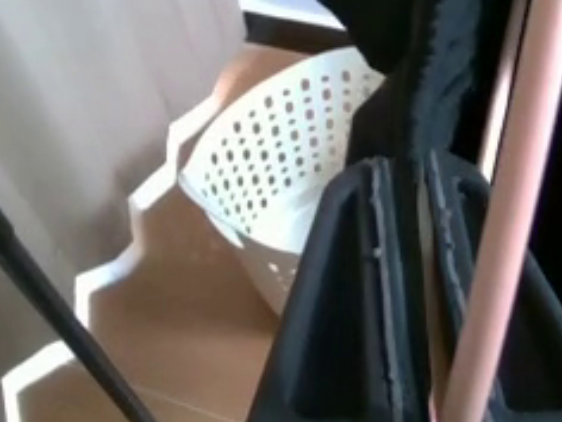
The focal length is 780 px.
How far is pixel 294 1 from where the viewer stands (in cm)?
176.1

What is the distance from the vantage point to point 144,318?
1478 millimetres

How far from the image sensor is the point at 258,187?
4.656 feet

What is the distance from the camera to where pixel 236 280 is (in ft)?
4.90

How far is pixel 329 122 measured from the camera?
141.5 cm

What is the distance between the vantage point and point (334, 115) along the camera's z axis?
1409mm
